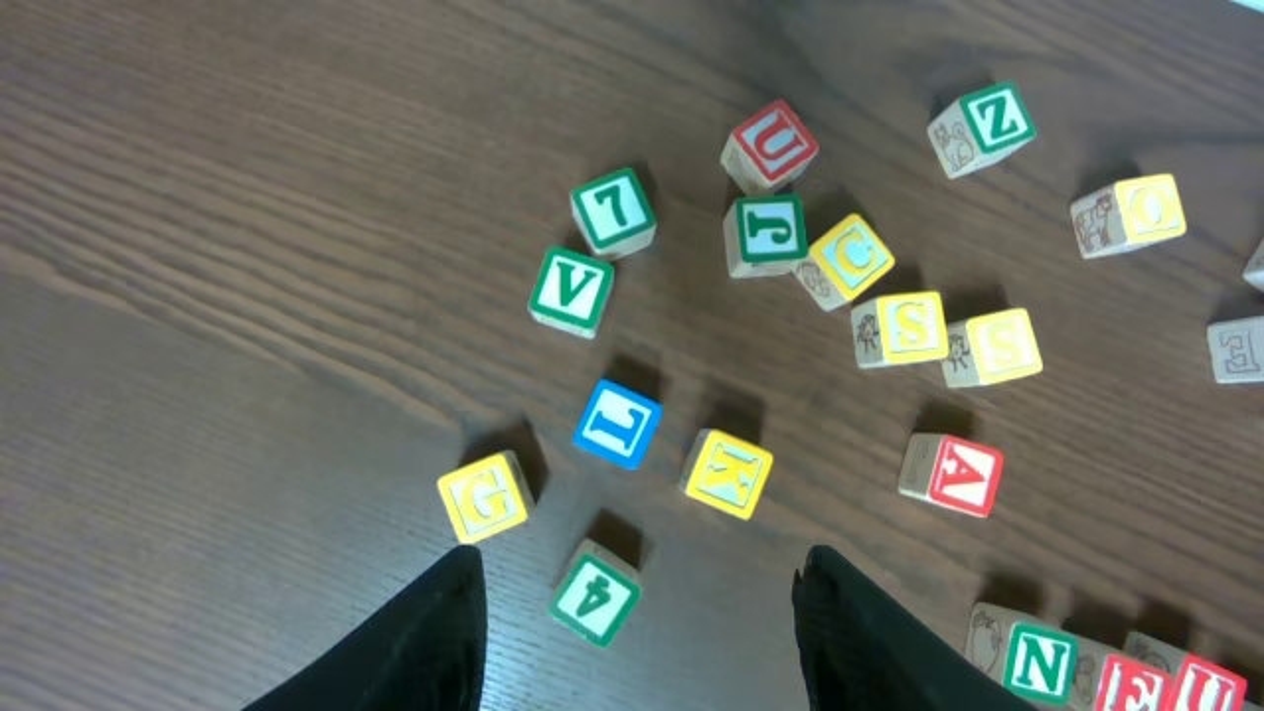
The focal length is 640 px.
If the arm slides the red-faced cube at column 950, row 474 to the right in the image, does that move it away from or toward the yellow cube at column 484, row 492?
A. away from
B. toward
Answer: A
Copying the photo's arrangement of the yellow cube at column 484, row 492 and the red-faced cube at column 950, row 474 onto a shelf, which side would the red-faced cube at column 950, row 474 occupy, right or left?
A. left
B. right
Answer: B
